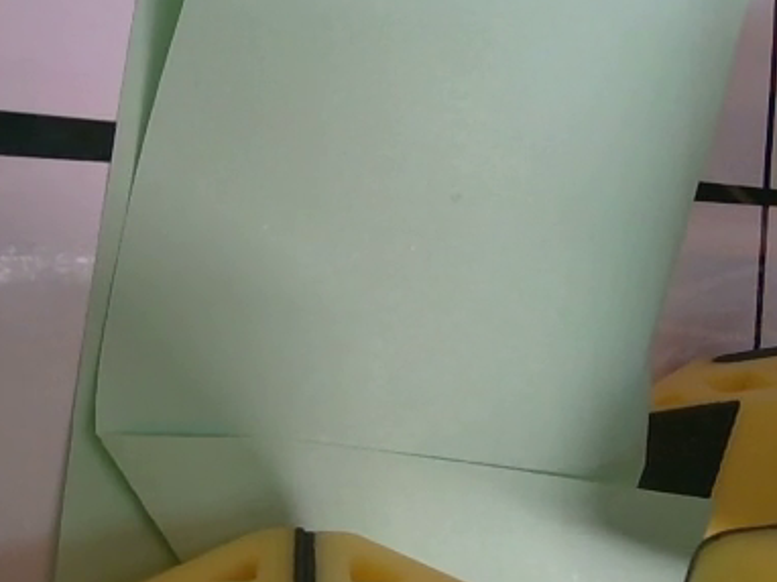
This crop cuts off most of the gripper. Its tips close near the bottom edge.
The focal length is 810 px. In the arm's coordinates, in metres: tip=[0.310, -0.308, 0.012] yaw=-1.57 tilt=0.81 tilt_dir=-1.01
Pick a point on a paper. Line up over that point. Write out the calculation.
Paper: pixel (448, 66)
Where the gripper would land: (282, 561)
Gap right in the image ≈ 0.028 m
Gap up in the image ≈ 0.062 m
Image right, in the arm's axes = (cos(yaw), sin(yaw)) = (cos(-1.57), sin(-1.57)) = (0.001, -1.000)
Image up, in the arm's axes = (-sin(yaw), cos(yaw)) = (1.000, 0.001)
Move = gap right * image right + gap up * image up = 0.028 * (0.001, -1.000) + 0.062 * (1.000, 0.001) = (0.062, -0.028) m
New position = tip + move = (0.310, -0.308) + (0.062, -0.028) = (0.372, -0.336) m
Distance to move = sqrt(0.062^2 + (-0.028)^2) = 0.068 m
Lined up to begin with (within 0.02 m)? 0.068 >= 0.02, so no
